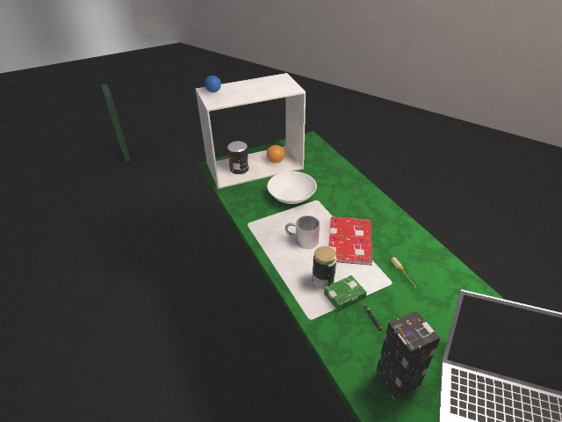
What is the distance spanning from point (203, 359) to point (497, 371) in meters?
1.278

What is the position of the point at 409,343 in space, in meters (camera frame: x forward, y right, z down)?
(0.836, 0.257, 0.264)

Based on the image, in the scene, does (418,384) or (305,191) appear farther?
(305,191)

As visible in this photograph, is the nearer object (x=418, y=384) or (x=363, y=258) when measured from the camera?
(x=418, y=384)

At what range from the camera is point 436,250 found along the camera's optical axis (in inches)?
51.55

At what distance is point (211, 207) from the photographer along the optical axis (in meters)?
2.693

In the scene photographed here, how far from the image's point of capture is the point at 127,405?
1726 millimetres

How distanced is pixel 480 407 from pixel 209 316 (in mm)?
1380

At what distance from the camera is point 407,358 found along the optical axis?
843 millimetres

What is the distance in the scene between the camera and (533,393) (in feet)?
3.107

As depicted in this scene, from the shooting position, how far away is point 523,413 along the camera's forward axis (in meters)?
0.914

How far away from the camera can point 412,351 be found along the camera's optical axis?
823 millimetres

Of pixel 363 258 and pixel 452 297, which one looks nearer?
pixel 452 297

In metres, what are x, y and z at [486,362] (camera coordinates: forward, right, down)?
(0.979, 0.479, 0.354)

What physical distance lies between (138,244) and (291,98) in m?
1.369

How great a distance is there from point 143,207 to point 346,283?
73.98 inches

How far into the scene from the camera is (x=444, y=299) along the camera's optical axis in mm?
1165
